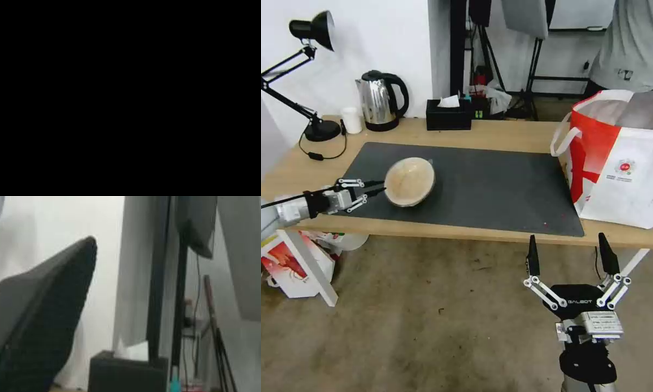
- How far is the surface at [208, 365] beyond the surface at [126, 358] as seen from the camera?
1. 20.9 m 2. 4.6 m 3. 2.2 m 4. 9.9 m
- 3. 2.2 m
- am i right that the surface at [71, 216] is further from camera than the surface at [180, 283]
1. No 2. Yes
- 1. No
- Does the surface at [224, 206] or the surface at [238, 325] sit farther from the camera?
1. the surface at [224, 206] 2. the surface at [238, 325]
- 2. the surface at [238, 325]
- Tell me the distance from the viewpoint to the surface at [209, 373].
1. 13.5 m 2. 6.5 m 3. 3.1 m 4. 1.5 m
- 3. 3.1 m
